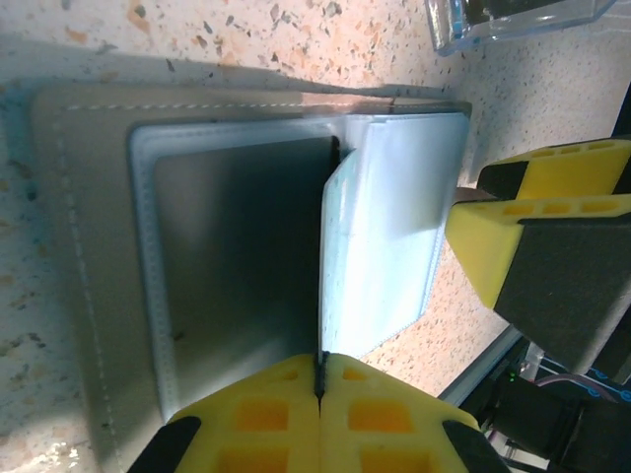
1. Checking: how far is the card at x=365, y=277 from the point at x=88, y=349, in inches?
3.6 in
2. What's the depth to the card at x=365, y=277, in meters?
0.142 m
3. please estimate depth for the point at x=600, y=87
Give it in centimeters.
36.5 cm
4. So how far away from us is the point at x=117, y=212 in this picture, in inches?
3.1 in
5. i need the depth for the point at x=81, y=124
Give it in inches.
2.7 in
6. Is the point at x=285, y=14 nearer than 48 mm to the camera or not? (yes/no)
No
